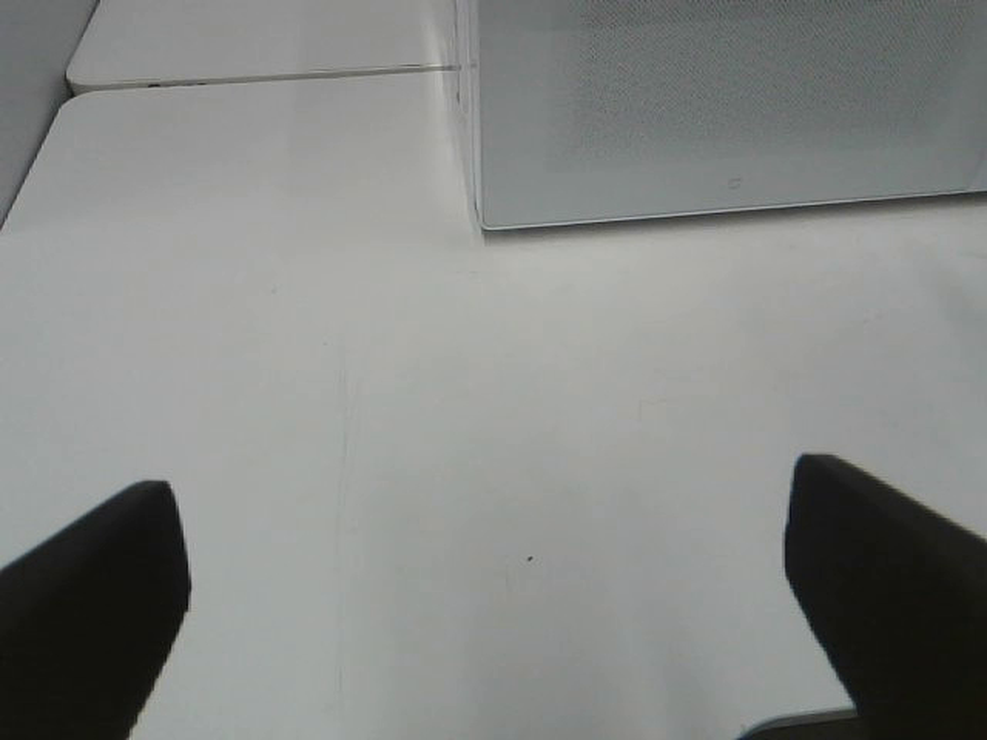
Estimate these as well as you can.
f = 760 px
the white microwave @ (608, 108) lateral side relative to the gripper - Right
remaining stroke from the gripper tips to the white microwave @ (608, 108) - 0.385 metres
